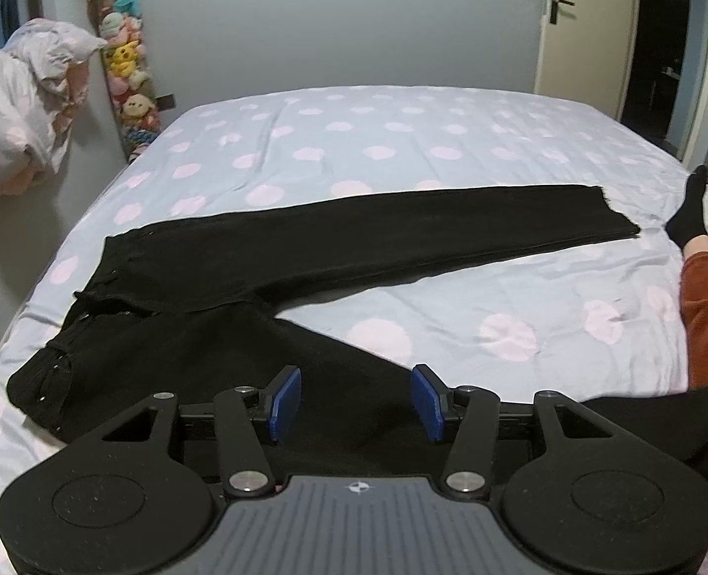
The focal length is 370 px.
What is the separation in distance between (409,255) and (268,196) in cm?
28.3

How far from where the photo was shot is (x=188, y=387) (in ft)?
1.084

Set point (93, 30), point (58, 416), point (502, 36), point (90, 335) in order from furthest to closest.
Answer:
point (502, 36) → point (93, 30) → point (90, 335) → point (58, 416)

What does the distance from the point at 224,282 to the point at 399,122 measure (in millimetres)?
676

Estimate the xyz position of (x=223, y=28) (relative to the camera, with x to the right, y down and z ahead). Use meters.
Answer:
(-0.708, -1.396, 1.548)

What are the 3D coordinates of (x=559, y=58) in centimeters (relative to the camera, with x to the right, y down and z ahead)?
(122.4, -136.1, 163.2)

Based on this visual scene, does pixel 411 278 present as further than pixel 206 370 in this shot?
Yes

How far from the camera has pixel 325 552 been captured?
0.047 m

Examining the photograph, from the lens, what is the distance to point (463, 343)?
0.387 m

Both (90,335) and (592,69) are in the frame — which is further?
(592,69)

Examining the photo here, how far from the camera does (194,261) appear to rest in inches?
18.31

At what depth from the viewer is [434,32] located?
5.433 feet

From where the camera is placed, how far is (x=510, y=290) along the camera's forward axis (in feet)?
1.456

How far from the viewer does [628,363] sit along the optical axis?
0.350 meters

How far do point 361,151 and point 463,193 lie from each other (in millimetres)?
257

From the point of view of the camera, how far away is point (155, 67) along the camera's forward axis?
5.343 ft

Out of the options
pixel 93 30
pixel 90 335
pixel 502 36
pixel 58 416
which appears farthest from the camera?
pixel 502 36

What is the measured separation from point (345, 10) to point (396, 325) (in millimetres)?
1910

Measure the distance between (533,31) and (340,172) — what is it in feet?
6.278

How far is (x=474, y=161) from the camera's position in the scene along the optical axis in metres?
0.712

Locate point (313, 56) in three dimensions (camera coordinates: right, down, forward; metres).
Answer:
(-0.221, -1.258, 1.725)

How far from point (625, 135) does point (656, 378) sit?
1.113 meters

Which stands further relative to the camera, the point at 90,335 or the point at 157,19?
the point at 157,19
